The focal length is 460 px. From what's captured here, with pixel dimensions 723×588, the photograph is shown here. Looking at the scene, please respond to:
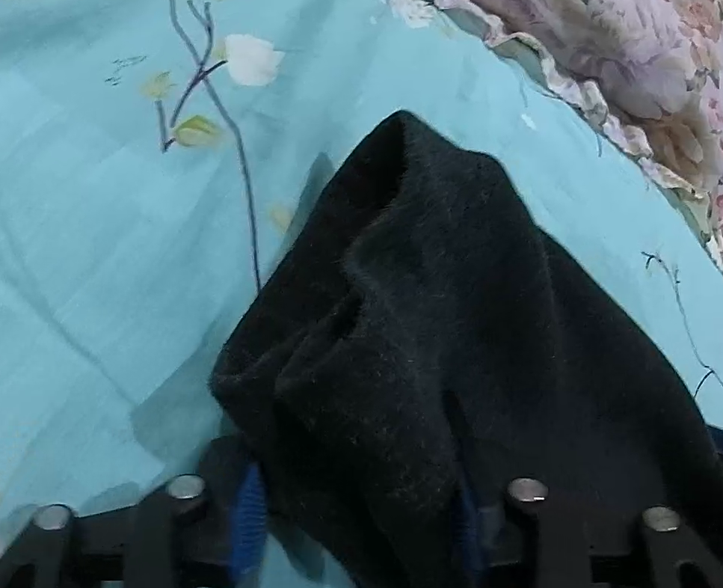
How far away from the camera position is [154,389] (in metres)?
0.102

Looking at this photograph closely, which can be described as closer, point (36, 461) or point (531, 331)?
point (36, 461)

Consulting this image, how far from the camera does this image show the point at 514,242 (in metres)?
0.136

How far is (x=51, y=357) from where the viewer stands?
0.091 metres

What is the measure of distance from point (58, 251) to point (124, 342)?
1.18 inches

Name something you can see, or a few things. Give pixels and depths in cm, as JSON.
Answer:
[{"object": "pants", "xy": [441, 347], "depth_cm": 11.7}, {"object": "flowered pillow", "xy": [605, 19], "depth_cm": 27.5}]

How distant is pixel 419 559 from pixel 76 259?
11.0cm

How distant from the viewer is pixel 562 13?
0.923ft

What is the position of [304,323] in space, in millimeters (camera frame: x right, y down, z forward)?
(-14, 7, 112)

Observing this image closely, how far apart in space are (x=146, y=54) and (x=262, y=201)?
7.2 centimetres

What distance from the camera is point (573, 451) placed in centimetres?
13.8

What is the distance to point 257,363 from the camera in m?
0.102

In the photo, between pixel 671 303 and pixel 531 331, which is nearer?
pixel 531 331

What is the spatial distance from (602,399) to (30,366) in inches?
6.96

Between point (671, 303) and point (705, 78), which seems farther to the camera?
point (705, 78)

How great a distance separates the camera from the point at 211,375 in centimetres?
10.8

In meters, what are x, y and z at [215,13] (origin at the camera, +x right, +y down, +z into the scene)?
(-0.060, -0.115, 0.158)

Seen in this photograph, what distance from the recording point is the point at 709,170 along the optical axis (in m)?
0.332
